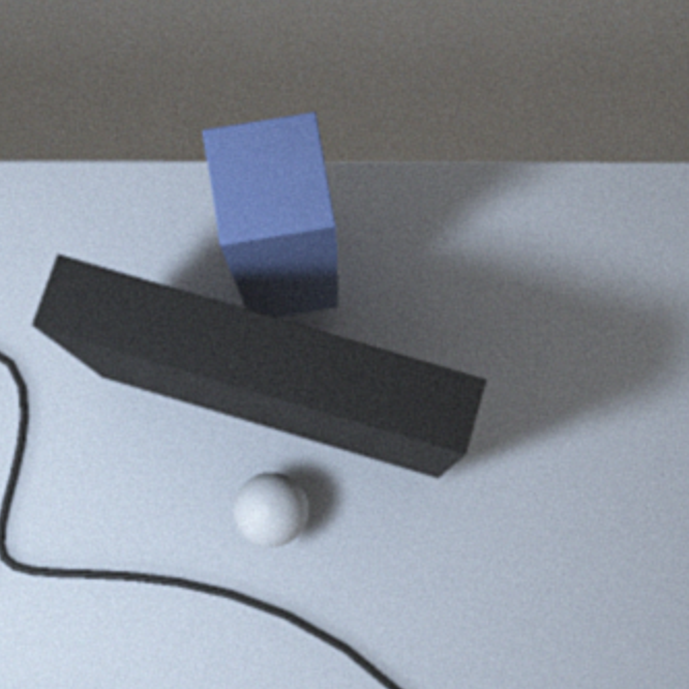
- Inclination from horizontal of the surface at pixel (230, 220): 0°
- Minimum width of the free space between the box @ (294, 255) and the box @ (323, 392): 2.3 cm
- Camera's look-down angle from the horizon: 78°
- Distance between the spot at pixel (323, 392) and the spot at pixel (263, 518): 12.4 cm
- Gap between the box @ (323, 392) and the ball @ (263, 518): 2.5 cm
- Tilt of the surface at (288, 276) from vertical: 0°
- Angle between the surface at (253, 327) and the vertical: 90°
